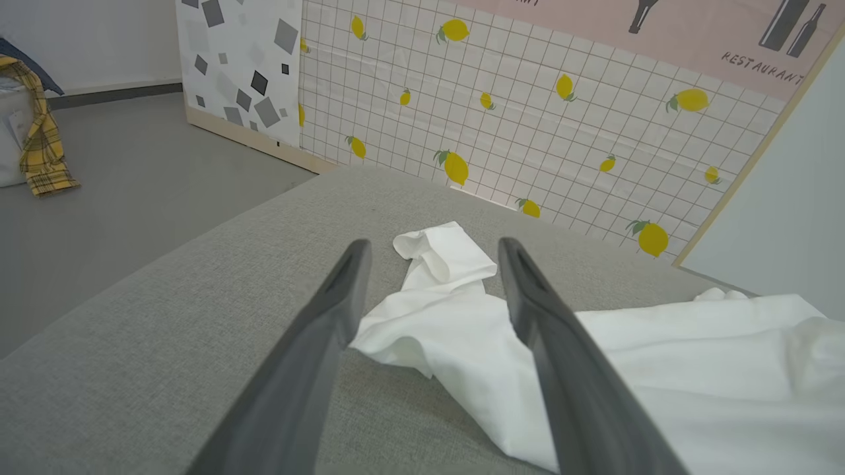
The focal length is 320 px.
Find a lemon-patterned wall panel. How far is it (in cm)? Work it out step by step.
Pixel: (528, 99)
Edges: (302, 54), (732, 182)
Span in the image = √((732 − 302)² + (182 − 54)²) = 449 px
True span ≈ 123.7 cm
Distance from the camera = focal length × true span ÷ span in the image = 320 × 123.7 ÷ 449 = 88.2 cm
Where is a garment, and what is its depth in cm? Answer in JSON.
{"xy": [661, 369], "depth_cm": 24.7}
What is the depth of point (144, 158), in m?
1.063
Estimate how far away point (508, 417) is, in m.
0.189
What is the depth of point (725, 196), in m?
0.782
